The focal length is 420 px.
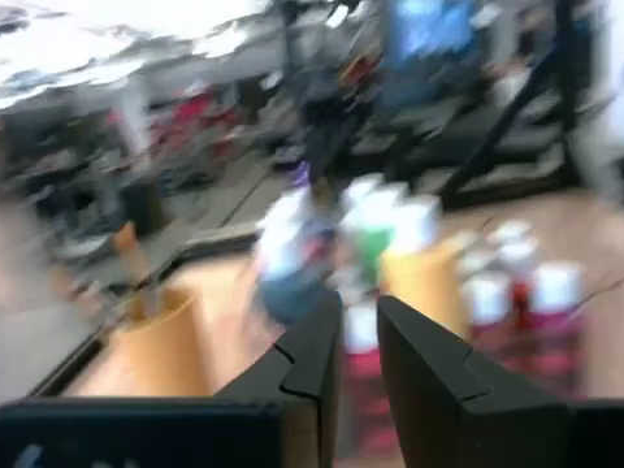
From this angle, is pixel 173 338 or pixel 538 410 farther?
pixel 173 338

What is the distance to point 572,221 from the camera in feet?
1.609

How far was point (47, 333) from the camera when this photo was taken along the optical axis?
237.7 cm

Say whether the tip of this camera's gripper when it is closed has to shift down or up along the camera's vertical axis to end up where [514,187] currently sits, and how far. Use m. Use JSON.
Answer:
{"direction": "up", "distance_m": 0.090}

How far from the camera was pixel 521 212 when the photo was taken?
0.543 m

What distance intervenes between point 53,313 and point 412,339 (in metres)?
3.011

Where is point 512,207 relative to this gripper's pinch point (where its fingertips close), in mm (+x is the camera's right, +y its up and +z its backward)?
(262, 56, -458)

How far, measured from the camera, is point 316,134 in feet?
1.865

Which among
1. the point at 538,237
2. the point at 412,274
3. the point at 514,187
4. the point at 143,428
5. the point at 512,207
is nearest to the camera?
the point at 143,428

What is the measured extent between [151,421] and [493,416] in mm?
38

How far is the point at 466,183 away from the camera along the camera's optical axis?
0.692 m

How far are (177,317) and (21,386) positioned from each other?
2.109 metres

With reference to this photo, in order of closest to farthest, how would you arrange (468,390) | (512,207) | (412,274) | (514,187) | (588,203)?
1. (468,390)
2. (412,274)
3. (588,203)
4. (512,207)
5. (514,187)

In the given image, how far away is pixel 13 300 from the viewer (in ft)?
9.476

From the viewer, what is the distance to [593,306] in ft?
1.143

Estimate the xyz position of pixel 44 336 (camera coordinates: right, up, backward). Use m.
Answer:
(-1.489, -0.569, -2.353)

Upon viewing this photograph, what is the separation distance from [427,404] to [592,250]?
0.447m

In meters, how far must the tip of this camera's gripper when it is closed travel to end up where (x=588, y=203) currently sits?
0.538

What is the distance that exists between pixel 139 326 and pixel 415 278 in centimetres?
23.0

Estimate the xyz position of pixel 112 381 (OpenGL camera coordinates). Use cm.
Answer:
(-19.1, -14.2, -40.4)

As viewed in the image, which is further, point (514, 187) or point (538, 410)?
point (514, 187)

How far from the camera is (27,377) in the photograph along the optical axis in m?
2.013

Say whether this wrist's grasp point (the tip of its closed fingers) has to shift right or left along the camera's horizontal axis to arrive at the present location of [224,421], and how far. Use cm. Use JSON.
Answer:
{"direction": "left", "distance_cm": 2.0}

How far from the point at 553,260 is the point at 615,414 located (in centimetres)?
44.7

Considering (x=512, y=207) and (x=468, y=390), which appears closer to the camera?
(x=468, y=390)

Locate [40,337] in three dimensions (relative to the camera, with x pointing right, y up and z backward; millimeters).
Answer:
(-1508, -575, -2348)

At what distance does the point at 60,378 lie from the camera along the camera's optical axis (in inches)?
16.70
